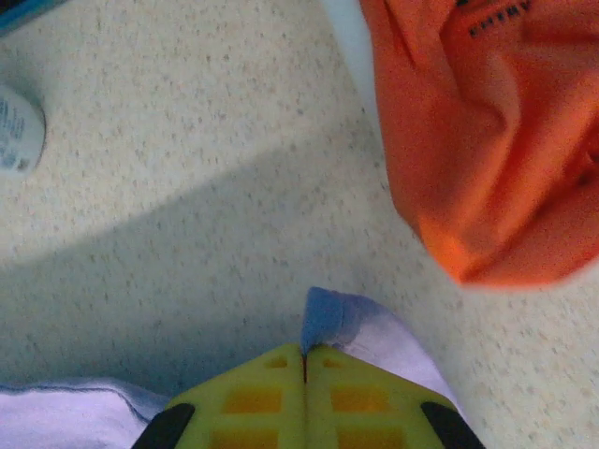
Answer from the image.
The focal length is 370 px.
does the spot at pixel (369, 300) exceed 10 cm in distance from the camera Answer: yes
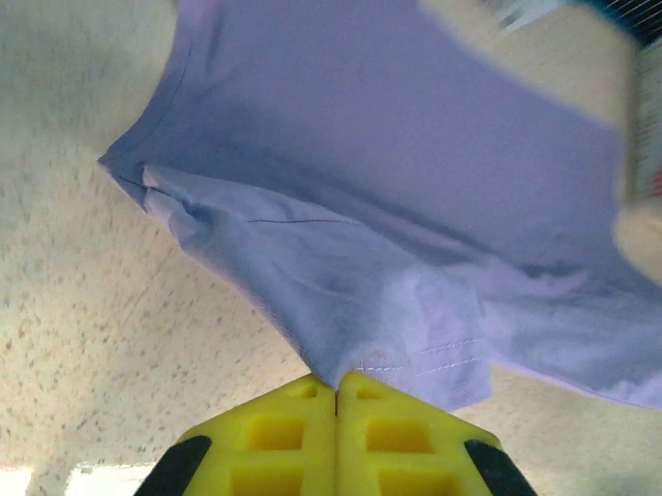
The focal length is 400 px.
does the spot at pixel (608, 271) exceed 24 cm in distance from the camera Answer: yes
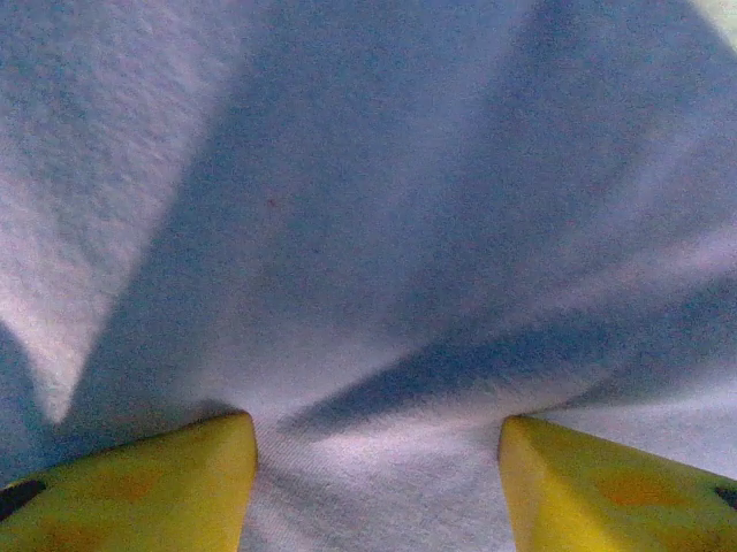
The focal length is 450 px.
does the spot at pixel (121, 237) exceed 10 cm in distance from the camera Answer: no
